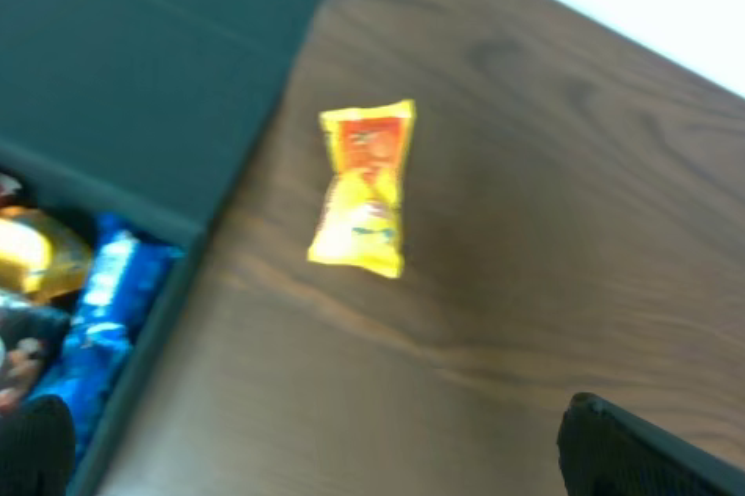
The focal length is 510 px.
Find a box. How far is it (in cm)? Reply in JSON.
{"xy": [91, 79], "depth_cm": 31.0}
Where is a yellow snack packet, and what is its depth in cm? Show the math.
Pixel: (356, 240)
Endpoints: (354, 264), (367, 109)
Span in the image = √((367 - 354)² + (264 - 109)²) = 156 px
True span ≈ 11.4 cm
Distance from the camera = focal length × true span / span in the image = 510 × 11.4 / 156 = 37.3 cm
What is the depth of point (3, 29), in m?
0.310
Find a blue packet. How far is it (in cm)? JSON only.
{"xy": [134, 262], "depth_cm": 30.0}
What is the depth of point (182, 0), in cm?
38.2
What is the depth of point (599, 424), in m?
0.081
